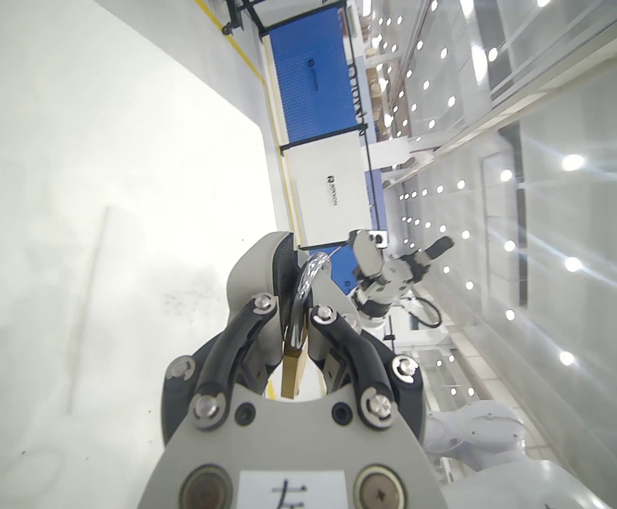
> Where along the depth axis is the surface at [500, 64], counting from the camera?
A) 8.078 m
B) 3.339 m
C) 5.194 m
B
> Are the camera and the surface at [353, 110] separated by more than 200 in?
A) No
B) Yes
A
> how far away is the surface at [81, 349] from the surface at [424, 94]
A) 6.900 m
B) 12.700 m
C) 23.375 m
A
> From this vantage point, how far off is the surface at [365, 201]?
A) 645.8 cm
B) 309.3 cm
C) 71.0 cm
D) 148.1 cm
B
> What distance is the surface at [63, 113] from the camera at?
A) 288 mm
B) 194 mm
B
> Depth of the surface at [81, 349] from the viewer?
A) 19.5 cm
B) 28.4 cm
A
